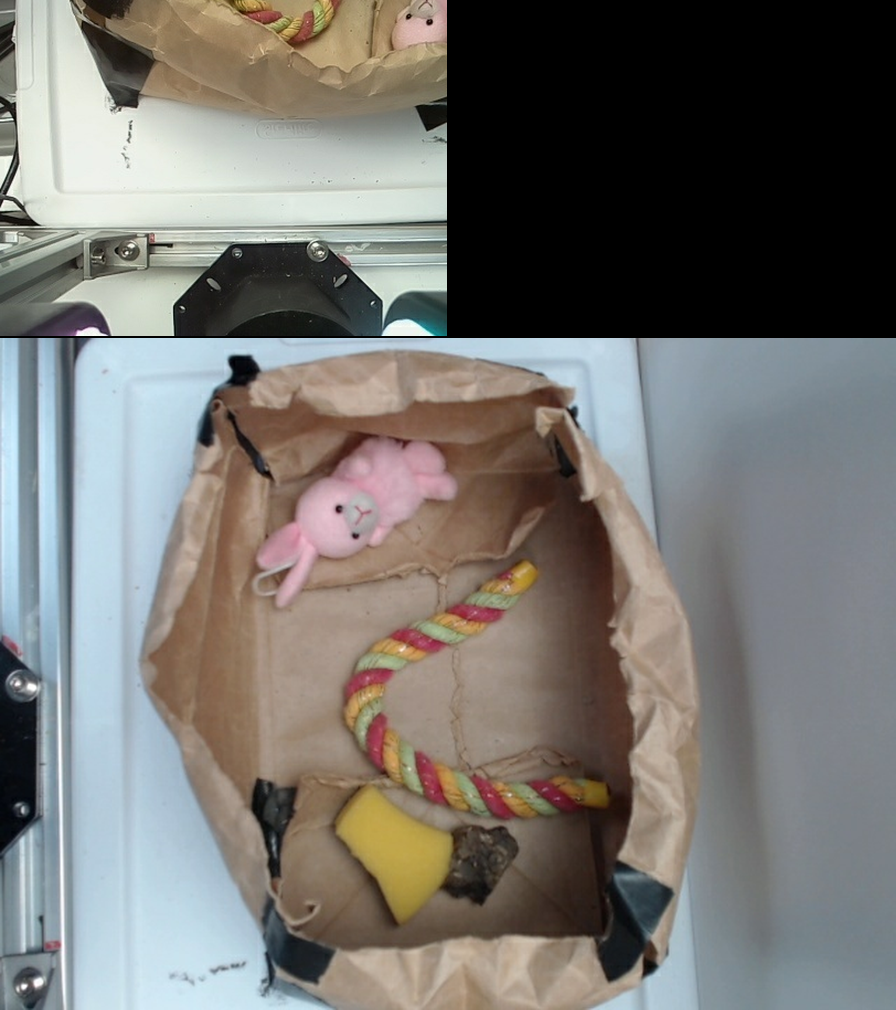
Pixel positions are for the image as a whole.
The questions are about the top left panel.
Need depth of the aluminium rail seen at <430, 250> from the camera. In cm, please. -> Roughly 26.5 cm
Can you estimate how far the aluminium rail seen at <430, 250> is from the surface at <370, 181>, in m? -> Roughly 0.070 m
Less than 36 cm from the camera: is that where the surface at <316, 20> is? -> Yes
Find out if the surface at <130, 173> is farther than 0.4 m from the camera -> No
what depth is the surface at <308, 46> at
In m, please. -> Roughly 0.285 m
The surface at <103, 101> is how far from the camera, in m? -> Roughly 0.289 m
